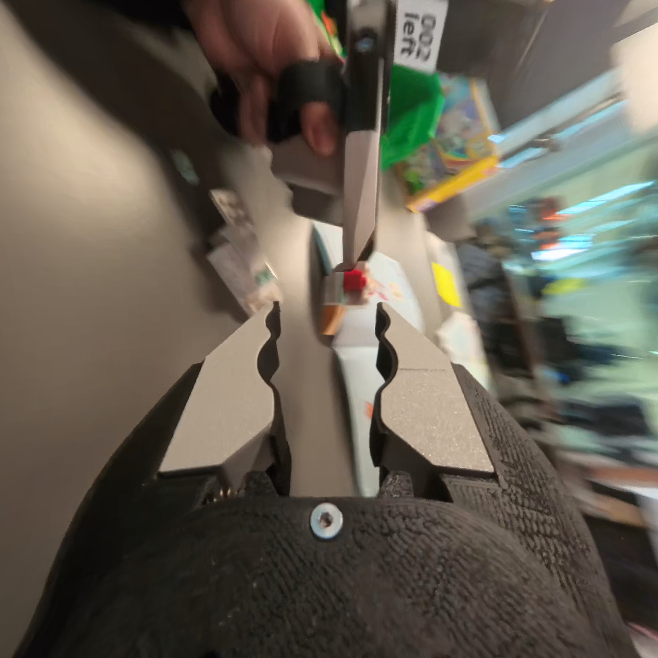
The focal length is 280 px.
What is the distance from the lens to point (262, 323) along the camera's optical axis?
4.49 inches

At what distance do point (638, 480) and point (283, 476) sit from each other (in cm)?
525.4

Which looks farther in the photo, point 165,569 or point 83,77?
point 83,77

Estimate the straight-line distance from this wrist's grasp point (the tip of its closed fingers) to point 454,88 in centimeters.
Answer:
50.2

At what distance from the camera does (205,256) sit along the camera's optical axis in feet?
0.554

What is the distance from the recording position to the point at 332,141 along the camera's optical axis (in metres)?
0.144

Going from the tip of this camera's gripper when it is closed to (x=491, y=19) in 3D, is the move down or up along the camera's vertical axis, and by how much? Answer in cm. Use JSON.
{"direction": "up", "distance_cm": 15.5}

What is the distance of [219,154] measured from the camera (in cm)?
19.7

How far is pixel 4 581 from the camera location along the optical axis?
8.7cm

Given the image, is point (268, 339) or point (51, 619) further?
point (268, 339)

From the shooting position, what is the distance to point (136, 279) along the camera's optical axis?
13.8cm

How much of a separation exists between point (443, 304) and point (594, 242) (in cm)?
565.8

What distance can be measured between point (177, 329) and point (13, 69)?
0.131 meters

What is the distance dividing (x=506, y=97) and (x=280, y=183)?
2.082 m

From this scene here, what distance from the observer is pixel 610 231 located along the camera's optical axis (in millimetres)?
4205

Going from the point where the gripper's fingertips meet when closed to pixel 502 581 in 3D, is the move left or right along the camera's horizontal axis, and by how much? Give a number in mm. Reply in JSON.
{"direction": "right", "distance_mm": 27}

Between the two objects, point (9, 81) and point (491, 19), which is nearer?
point (9, 81)

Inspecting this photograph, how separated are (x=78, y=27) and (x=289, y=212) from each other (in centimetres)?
14.8

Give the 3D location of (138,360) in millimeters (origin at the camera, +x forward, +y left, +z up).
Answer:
(130, 89, -15)

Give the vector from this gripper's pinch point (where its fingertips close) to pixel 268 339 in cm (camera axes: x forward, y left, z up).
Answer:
(-4.9, 2.2, -1.7)

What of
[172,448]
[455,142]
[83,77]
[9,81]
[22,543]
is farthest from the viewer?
[455,142]

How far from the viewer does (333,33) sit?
40.9 centimetres

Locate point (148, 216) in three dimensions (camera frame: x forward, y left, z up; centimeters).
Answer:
(14.9, 9.7, 6.1)

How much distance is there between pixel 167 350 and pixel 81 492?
0.207 feet

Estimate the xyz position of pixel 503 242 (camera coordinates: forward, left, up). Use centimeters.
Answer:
(483.3, -305.7, 152.1)

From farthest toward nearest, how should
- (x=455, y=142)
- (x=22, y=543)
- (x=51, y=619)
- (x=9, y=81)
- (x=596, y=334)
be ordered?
(x=596, y=334) → (x=455, y=142) → (x=9, y=81) → (x=22, y=543) → (x=51, y=619)

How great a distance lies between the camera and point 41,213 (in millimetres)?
117
